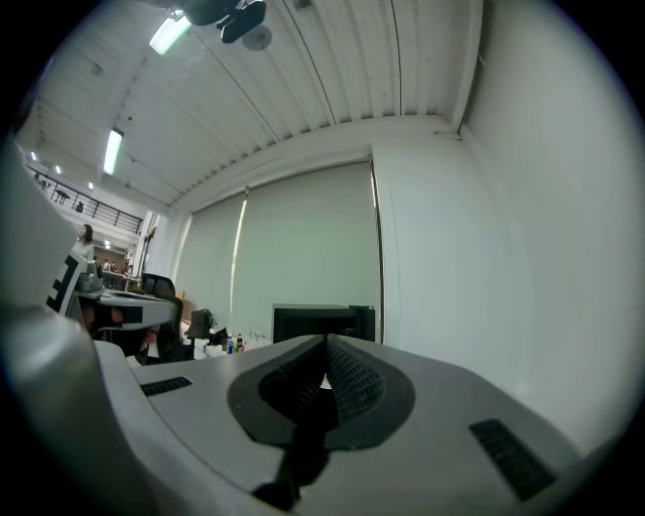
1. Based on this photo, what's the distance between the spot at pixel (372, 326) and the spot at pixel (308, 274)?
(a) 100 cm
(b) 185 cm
(a) 100 cm
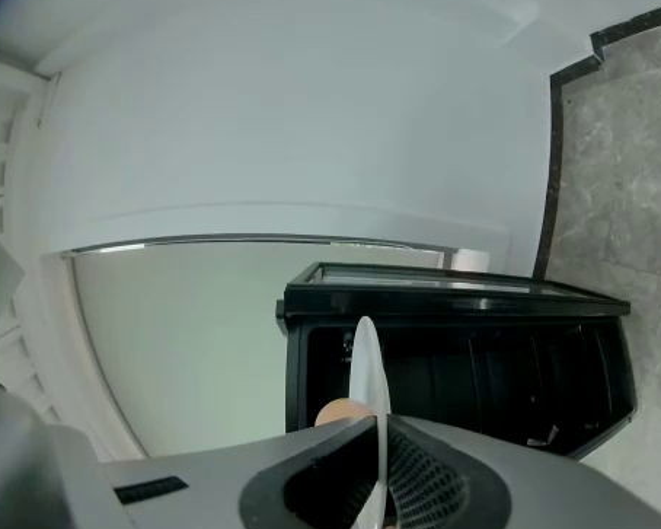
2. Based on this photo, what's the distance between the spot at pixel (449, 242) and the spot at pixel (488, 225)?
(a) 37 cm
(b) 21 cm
(b) 21 cm
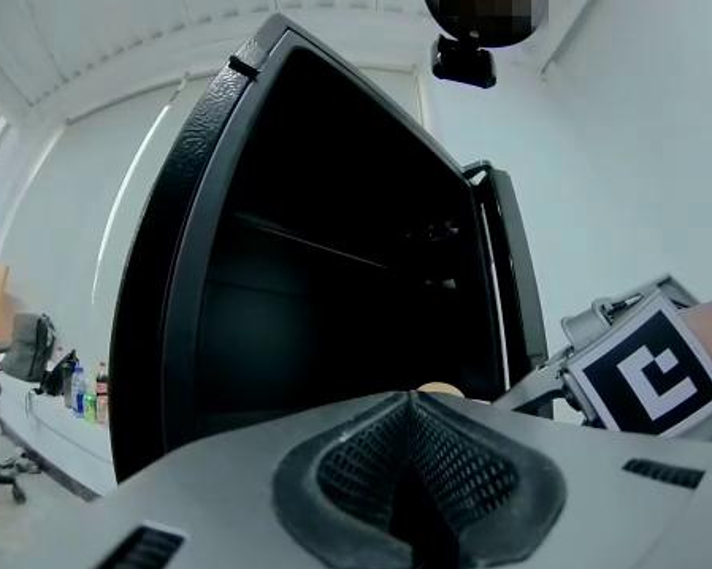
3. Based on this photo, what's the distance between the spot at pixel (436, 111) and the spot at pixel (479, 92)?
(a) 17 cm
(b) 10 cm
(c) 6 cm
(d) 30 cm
(d) 30 cm
